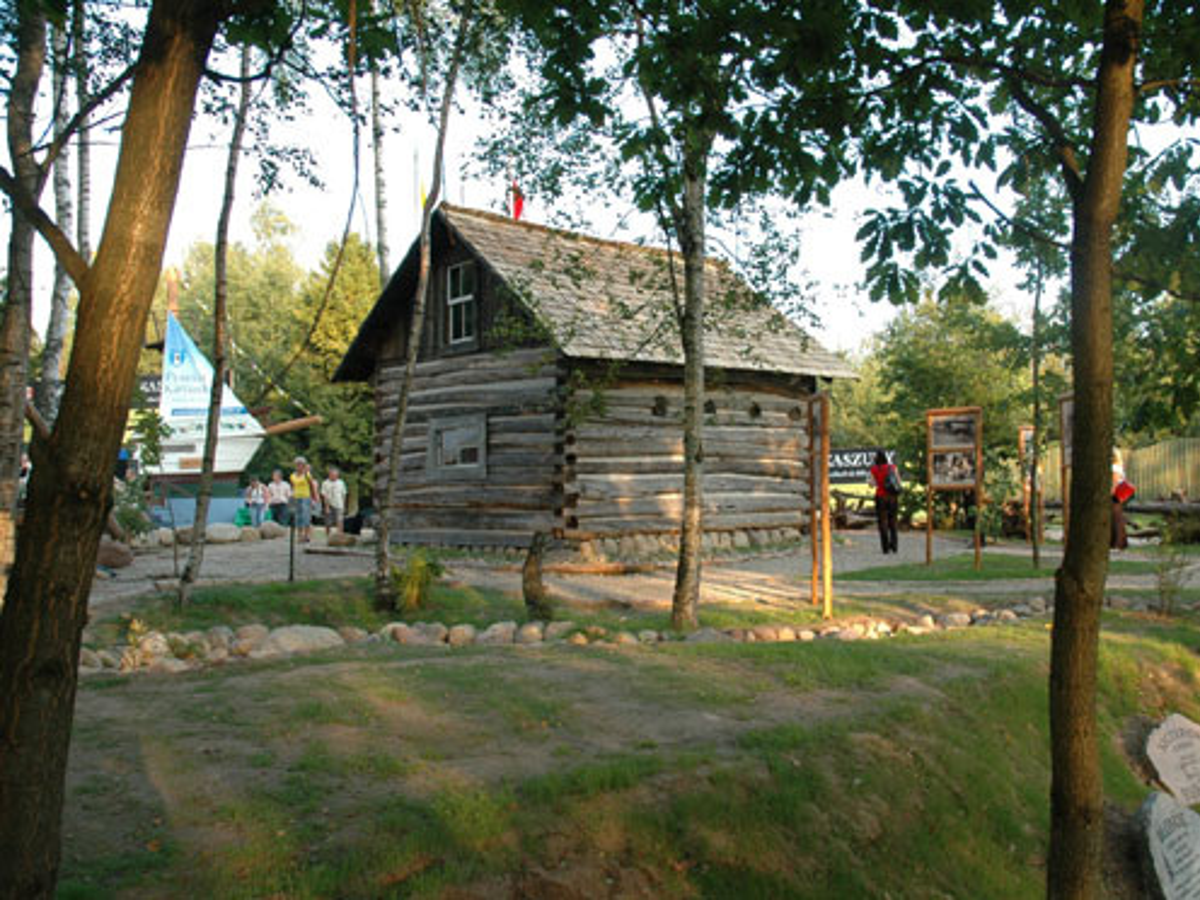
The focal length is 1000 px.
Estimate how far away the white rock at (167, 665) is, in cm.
721.1
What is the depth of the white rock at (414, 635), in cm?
912.9
